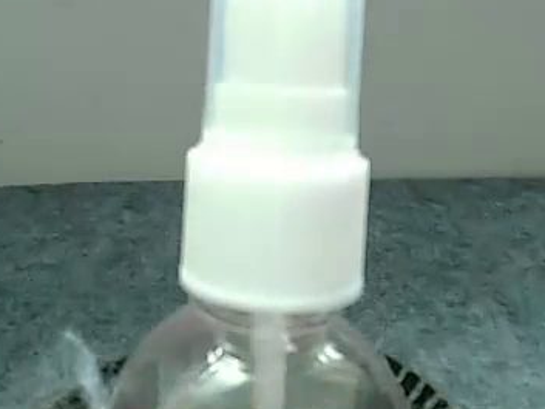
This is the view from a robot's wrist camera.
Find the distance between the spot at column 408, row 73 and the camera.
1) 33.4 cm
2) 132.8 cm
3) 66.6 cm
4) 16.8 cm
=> 1) 33.4 cm
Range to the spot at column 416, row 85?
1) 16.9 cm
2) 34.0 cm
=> 2) 34.0 cm
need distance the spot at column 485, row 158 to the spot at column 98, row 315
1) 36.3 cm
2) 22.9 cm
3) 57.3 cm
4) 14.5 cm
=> 2) 22.9 cm
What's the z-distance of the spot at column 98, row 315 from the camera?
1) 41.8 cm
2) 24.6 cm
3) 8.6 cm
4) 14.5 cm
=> 2) 24.6 cm
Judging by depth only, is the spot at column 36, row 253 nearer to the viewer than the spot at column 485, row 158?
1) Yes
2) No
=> 1) Yes
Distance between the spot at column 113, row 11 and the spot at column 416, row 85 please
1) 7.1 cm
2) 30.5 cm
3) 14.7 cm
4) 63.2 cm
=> 3) 14.7 cm
